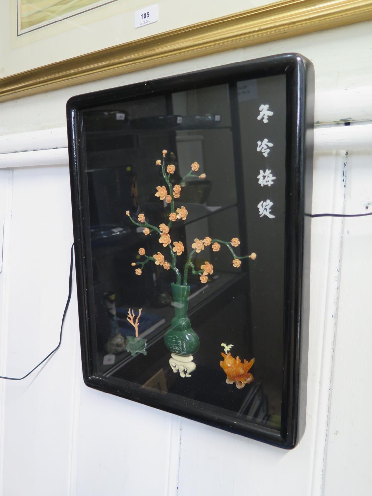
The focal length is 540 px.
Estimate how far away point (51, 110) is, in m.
1.18
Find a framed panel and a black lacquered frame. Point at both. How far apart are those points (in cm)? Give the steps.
Framed panel: at (198, 244), depth ≈ 93.0 cm
Black lacquered frame: at (293, 238), depth ≈ 83.0 cm
Difference in the image plane ≈ 14.4 cm
Depth difference = 93.0 - 83.0 = 10.0 cm
Distance = sqrt(difference in the image plane^2 + depth difference^2) = sqrt(14.4^2 + 10.0^2) = 17.5 cm
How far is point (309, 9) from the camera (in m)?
0.86
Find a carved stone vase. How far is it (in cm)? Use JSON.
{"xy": [181, 333], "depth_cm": 96.6}
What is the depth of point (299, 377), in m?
0.87
